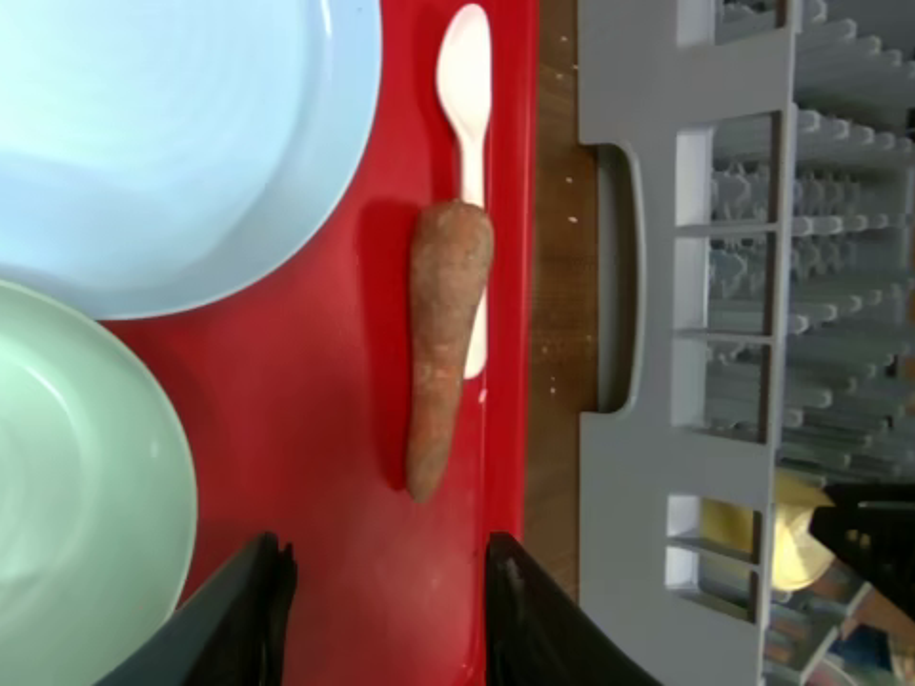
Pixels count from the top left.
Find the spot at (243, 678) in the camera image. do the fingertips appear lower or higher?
The fingertips are higher in the camera image.

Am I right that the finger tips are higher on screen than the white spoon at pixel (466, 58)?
No.

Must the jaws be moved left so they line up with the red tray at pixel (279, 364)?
Yes.

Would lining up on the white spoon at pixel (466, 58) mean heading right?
Yes.

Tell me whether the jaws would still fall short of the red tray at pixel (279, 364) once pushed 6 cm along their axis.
Yes.

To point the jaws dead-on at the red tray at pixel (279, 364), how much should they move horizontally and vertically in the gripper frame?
The gripper should go 0.040 m to the left and 0.035 m down.

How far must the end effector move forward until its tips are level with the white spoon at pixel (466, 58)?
About 0.219 m, forward only.

